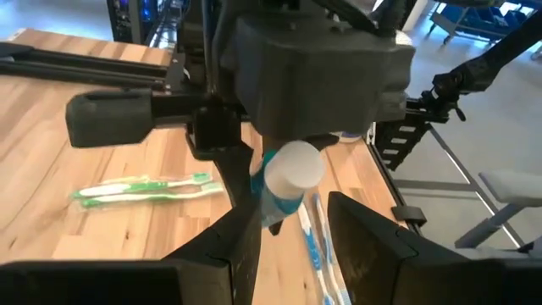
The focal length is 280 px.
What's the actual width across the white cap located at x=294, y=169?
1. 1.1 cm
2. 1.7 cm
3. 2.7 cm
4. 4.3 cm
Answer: 3.
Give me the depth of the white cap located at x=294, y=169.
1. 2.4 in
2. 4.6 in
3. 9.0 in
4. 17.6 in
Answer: 2.
